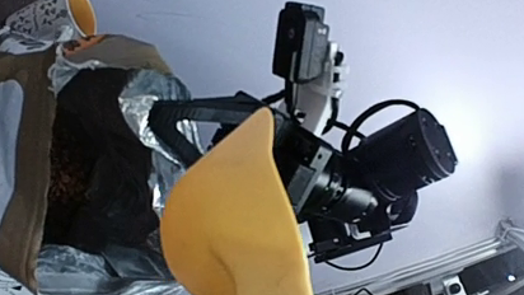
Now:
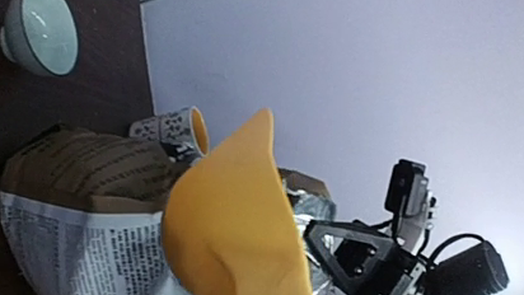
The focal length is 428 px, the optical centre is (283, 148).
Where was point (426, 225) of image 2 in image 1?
[333, 92]
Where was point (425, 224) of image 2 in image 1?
[331, 90]
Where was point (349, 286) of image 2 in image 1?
hidden
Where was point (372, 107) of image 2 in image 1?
out of view
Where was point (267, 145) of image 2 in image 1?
moved
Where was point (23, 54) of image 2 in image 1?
out of view
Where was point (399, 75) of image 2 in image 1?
out of view
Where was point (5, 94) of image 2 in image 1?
out of view
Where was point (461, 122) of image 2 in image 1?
out of view
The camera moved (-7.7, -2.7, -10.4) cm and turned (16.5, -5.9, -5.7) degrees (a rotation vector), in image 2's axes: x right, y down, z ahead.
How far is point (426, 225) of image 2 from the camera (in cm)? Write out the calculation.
In image 1: (333, 92)
Lens distortion: too large to triangulate
Depth ≈ 40.2 cm
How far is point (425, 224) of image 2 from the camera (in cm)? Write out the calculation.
In image 1: (331, 90)
Lens distortion: too large to triangulate
Depth ≈ 40.0 cm
